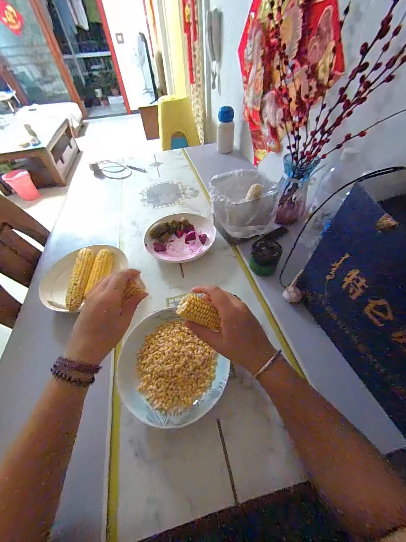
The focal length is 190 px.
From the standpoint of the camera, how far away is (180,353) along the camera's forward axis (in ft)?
1.170

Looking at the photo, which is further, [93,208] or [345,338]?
[93,208]

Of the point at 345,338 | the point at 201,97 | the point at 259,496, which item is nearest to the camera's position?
the point at 259,496

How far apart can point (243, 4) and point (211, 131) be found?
0.628m

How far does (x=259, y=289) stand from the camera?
18.89 inches

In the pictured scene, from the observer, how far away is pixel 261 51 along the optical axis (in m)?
0.622

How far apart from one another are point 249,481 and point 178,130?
169.0 centimetres

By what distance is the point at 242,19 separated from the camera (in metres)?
0.765

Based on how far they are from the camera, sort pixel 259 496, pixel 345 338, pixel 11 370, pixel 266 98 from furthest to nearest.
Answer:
pixel 266 98
pixel 11 370
pixel 345 338
pixel 259 496

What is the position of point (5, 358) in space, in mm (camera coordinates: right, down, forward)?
(-415, 184, 410)

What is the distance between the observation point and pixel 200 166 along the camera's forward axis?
3.289 ft

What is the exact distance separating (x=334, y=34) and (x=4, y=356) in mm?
1004

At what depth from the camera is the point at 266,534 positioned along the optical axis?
23.9cm

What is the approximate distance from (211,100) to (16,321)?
1492mm

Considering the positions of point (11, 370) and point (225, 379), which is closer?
point (225, 379)

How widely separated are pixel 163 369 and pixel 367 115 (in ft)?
2.088

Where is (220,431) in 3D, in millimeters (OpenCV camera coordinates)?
(28, 255, 310)

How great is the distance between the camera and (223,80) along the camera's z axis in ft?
3.351

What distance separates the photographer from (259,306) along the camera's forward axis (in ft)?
1.471

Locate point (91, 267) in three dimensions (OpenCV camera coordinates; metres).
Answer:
(-0.283, -0.009, 0.493)

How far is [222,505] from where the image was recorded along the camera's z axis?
26.2 cm

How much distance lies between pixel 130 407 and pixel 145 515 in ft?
0.413

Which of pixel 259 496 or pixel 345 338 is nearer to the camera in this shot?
pixel 259 496
